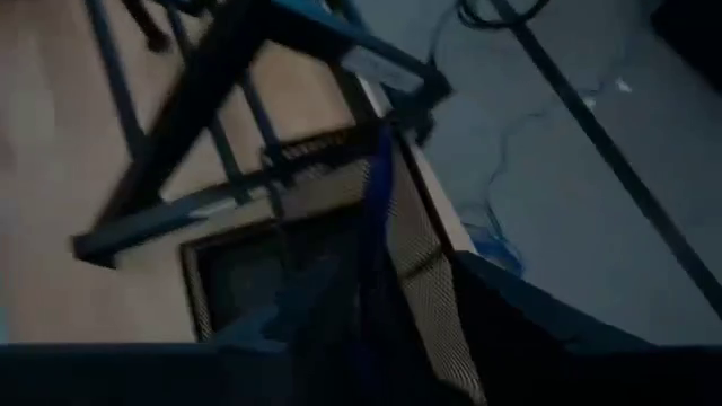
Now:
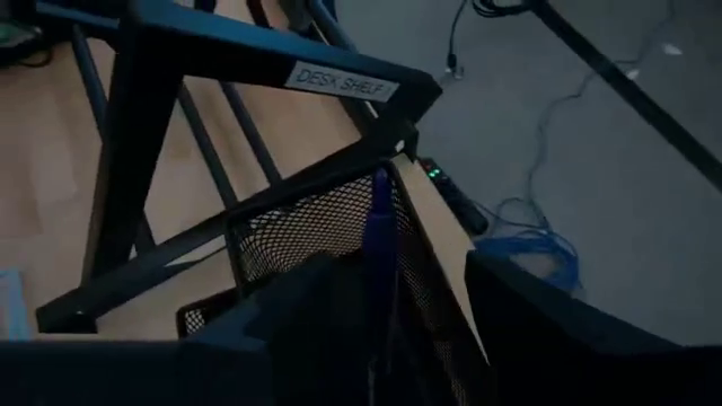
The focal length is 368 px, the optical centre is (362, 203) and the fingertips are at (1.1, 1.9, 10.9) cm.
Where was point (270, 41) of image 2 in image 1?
[338, 25]
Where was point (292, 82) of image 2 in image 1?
[346, 63]
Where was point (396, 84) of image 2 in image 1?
[421, 79]
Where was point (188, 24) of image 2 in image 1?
[286, 1]
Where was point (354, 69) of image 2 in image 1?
[394, 60]
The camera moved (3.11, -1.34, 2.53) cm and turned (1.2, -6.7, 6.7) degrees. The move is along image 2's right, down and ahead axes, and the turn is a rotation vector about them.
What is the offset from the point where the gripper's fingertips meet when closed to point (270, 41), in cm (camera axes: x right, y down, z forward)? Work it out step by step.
Match in image 1: (338, 25)
Lens distortion: small
Corrected for the turn = (338, 25) rotated by (-1.2, 6.7, -6.7) degrees = (361, 37)
Shift in x = 361 - 270 = 91 px
Pixels from centre = 361 - 362 = -1 px
Depth = (focal length · move right - pixels from centre · move ahead) / shift = (368 · 3.11 - (-1) · 2.53) / 91 = (1144.48 - (-2.53)) / 91 = 1147.01 / 91 = 12.6 cm
Right of the camera = (x - centre x) · depth / focal length = (270 - 362) · 12.6 / 368 = -3.1 cm
Down from the camera = (y - centre y) · depth / focal length = (41 - 203) · 12.6 / 368 = -5.5 cm
From the fingertips = (right, down, depth) - fingertips = (-3.1, -5.5, 12.6) - (1.1, 1.9, 10.9) = (-4.2, -7.4, 1.7) cm
Between the fingers? no
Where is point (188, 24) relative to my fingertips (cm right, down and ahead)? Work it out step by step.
Match in image 1: (286, 1)
Lens distortion: small
Corrected for the turn = (286, 1) rotated by (-1.2, 6.7, -6.7) degrees = (309, 22)
Shift in x = 309 - 188 = 121 px
Pixels from centre = 309 - 362 = -53 px
Depth = (focal length · move right - pixels from centre · move ahead) / shift = (368 · 3.11 - (-53) · 2.53) / 121 = (1144.48 - (-134.09)) / 121 = 1278.57 / 121 = 10.6 cm
Right of the camera = (x - centre x) · depth / focal length = (188 - 362) · 10.6 / 368 = -5.0 cm
Down from the camera = (y - centre y) · depth / focal length = (24 - 203) · 10.6 / 368 = -5.2 cm
From the fingertips = (right, down, depth) - fingertips = (-5.0, -5.2, 10.6) - (1.1, 1.9, 10.9) = (-6.1, -7.1, -0.3) cm
Between the fingers? no
